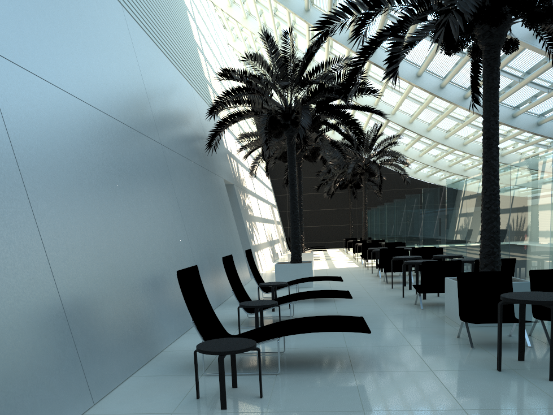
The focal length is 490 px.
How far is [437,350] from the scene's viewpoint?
5786 mm

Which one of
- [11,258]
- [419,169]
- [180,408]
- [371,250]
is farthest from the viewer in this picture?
[419,169]

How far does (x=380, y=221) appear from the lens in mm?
26871

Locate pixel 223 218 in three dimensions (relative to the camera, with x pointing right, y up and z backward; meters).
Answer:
(-1.46, -0.32, -13.83)

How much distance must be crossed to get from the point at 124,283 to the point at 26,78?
7.68ft

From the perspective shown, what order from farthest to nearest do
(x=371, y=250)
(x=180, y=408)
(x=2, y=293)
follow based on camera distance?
(x=371, y=250) > (x=180, y=408) > (x=2, y=293)

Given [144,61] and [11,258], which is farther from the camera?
[144,61]

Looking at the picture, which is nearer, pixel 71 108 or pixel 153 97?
pixel 71 108

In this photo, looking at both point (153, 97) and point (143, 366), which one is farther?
point (153, 97)

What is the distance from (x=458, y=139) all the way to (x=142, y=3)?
18076 millimetres

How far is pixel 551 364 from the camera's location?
4.48m

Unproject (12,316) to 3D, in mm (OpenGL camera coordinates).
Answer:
(-1994, -817, -3640)

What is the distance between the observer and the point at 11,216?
4.08 m

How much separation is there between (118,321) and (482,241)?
553cm

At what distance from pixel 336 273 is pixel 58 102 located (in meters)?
12.2

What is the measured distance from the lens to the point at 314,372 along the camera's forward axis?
509cm

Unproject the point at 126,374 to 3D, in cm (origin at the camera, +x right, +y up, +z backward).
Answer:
(-163, -180, -513)

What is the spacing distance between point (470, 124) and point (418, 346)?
1830 centimetres

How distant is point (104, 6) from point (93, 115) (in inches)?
111

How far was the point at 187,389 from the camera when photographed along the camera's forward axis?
4.68 meters

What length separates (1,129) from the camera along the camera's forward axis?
4.38 meters

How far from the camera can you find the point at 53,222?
4717mm

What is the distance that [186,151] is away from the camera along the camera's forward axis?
11.5 m
